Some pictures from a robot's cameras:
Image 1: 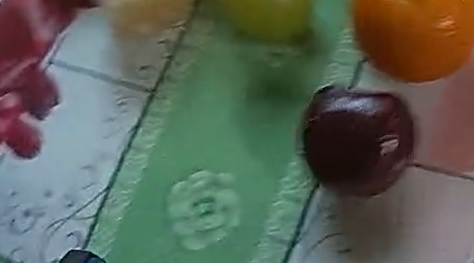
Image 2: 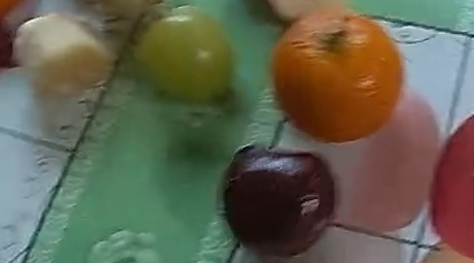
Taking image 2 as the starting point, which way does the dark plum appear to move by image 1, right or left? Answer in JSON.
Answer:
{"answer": "right"}
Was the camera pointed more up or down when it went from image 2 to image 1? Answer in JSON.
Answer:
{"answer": "down"}
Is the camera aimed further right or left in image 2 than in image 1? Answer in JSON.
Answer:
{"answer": "right"}
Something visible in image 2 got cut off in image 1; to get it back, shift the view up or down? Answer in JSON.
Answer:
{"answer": "up"}
